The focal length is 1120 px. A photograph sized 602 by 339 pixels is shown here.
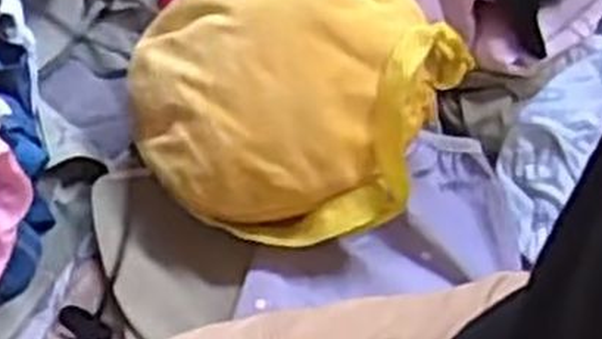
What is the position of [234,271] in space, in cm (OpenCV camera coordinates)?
(-4.1, 6.3, 68.5)

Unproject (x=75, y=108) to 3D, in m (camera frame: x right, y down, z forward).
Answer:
(-0.155, -0.042, 0.764)

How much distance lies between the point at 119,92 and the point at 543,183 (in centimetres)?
29.2

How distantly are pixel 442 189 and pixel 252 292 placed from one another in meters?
0.145

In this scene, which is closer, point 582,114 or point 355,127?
point 355,127

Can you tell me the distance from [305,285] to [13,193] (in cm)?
18.8

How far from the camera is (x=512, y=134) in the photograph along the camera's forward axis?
2.416 feet

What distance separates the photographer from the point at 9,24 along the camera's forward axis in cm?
70.3

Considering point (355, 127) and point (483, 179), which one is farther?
point (483, 179)

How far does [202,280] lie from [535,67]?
0.837 feet

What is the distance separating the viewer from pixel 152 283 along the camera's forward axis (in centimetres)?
69.5

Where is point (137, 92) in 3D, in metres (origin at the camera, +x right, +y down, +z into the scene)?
(-0.100, -0.048, 0.686)

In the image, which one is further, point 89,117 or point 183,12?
point 89,117

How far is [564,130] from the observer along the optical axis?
0.728 m

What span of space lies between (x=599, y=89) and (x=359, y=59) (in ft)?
0.589

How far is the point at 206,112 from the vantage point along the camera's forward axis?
655 mm

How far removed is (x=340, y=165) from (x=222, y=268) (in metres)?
0.099

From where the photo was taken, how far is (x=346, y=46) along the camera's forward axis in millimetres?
654

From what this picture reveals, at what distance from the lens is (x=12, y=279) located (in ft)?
2.030

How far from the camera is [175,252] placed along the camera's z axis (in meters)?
0.695

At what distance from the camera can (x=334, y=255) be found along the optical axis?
691 millimetres
